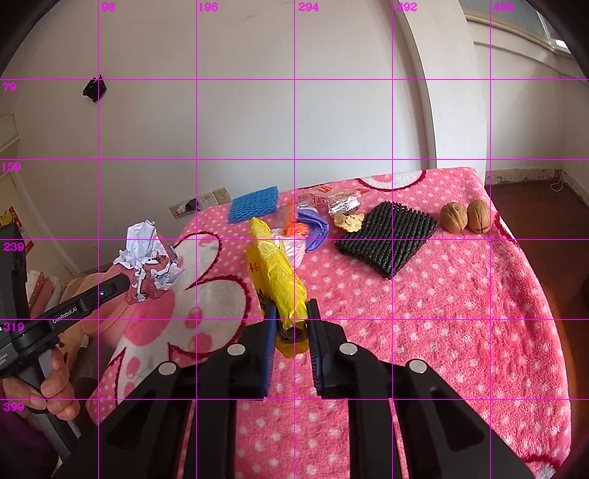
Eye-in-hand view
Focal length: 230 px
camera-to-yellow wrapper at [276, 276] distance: 13 centimeters
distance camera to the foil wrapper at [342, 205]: 25 centimeters
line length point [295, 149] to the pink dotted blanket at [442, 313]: 90 centimeters
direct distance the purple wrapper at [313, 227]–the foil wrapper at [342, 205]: 4 centimeters
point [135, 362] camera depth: 21 centimeters
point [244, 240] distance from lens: 33 centimeters
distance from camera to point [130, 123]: 84 centimeters
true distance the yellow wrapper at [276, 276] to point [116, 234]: 198 centimeters
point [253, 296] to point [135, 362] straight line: 19 centimeters
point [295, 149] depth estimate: 90 centimeters
